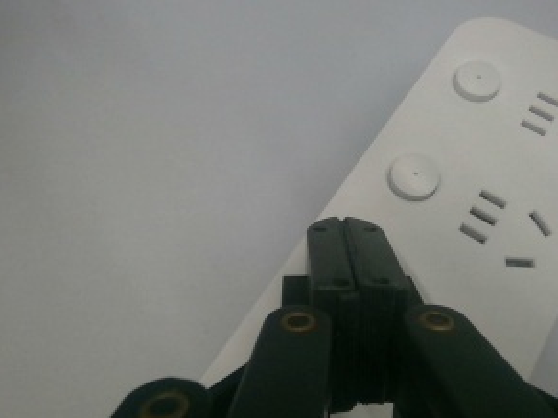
### Pushing the round button at (476, 79) rightward: does that bring it nearer the image centre?
no

### When the round button at (476, 79) is dragged toward the photo's centre, which side of it leads, right or left?
left

